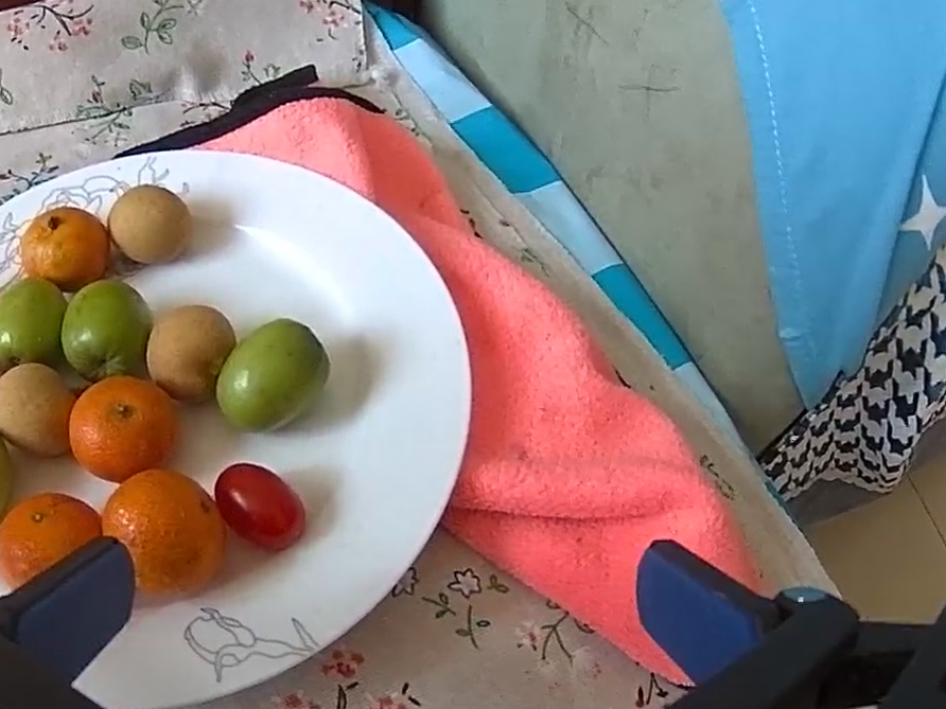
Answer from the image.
Is the pixel column number of the white plate seen at (286, 243) lower than that of the image's centre column? yes
Would the right arm have the shorter reach to the white plate seen at (286, 243), if arms stood at the photo's left and right edges? no
